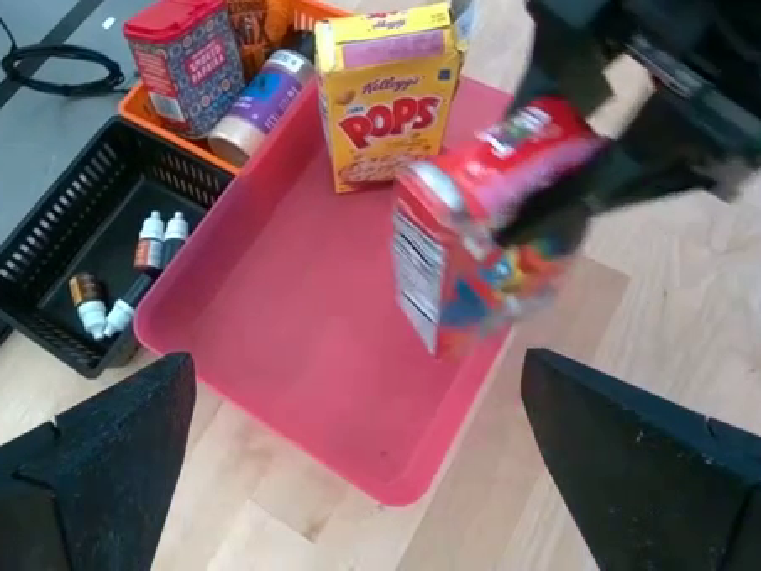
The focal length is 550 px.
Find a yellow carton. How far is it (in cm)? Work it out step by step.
Location: (387, 96)
Opposite edges: (320, 105), (457, 78)
Apparent span = sqrt((457 - 320)**2 + (105 - 78)**2) = 140 px
True span ~ 7.8 cm
Distance from the camera = focal length * true span / apparent span = 550 * 7.8 / 140 = 30.6 cm
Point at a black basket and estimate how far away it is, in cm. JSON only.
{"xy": [73, 269], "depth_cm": 39.5}
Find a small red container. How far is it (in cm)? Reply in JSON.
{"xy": [182, 64], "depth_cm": 35.6}
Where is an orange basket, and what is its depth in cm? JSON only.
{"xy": [192, 148], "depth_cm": 36.2}
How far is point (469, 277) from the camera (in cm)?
21.5
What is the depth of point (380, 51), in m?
0.288
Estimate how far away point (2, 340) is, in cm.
37.9
